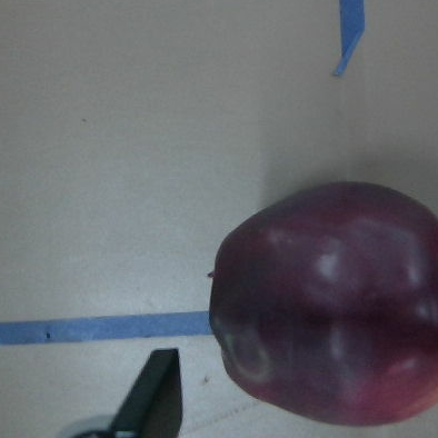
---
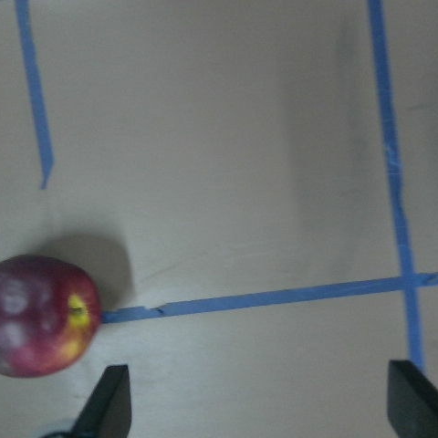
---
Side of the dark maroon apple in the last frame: left.
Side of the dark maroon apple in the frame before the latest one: right.
